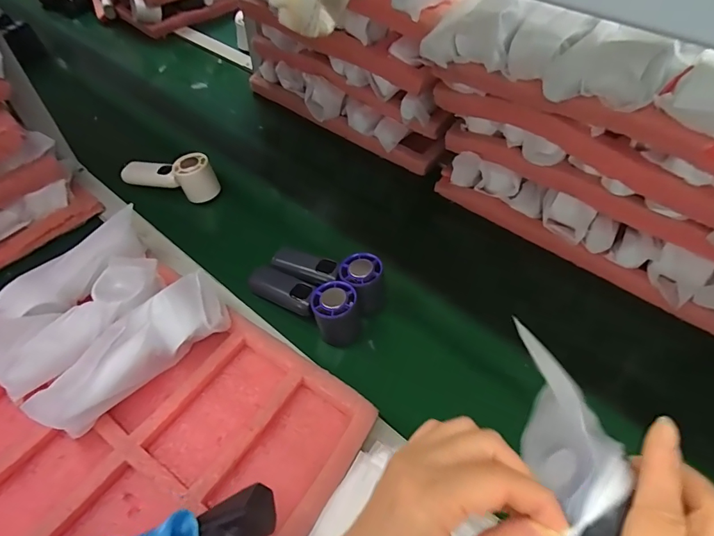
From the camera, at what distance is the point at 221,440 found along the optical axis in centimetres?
41.0

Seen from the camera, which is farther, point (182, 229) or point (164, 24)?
point (164, 24)

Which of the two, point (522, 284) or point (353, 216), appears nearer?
point (522, 284)

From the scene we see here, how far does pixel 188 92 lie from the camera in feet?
3.840

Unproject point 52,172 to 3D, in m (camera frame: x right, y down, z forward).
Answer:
(-0.452, -0.141, 0.624)

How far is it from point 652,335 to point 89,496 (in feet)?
2.471

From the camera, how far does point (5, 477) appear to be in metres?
0.383

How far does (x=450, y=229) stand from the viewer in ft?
2.498

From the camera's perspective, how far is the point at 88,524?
0.368 m

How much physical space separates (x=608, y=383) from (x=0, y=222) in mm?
953

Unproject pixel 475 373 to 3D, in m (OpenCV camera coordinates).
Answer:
(0.152, 0.135, 0.539)

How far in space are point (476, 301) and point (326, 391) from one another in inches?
16.84

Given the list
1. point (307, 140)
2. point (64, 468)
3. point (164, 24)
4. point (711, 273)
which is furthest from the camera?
point (164, 24)

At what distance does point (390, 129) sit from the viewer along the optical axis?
27.58 inches

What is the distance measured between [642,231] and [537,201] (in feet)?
0.445

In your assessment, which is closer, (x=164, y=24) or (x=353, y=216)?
(x=353, y=216)

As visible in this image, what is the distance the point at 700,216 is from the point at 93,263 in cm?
67.4

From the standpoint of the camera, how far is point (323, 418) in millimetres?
430

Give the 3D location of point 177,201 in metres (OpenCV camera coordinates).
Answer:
(-0.293, -0.109, 0.685)

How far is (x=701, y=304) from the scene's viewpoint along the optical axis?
19.83 inches

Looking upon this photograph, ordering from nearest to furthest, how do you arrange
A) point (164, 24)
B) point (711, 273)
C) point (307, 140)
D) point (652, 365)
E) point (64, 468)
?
1. point (64, 468)
2. point (711, 273)
3. point (652, 365)
4. point (307, 140)
5. point (164, 24)

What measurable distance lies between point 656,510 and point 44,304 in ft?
1.769

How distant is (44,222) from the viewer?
58.8 centimetres
